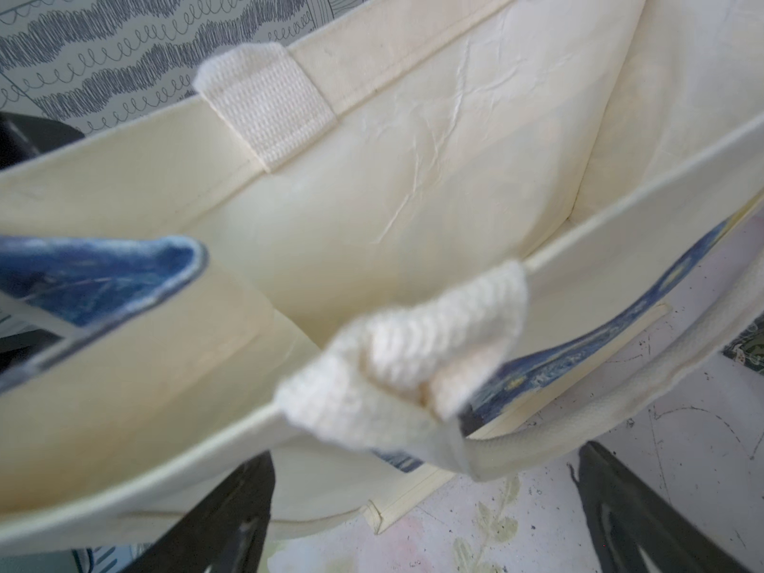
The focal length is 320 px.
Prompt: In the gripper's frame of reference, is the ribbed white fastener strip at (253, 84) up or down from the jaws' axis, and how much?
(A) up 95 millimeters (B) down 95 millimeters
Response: (A) up 95 millimeters

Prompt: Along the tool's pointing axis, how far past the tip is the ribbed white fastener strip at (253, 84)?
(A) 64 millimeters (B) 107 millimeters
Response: (A) 64 millimeters

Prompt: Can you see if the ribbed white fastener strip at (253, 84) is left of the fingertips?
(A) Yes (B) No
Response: (A) Yes

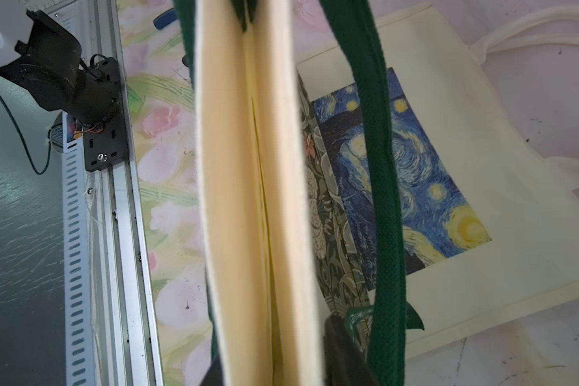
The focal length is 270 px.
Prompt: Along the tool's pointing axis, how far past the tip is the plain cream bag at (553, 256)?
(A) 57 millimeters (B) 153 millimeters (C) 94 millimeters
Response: (B) 153 millimeters

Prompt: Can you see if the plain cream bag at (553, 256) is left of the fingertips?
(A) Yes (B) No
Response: (B) No

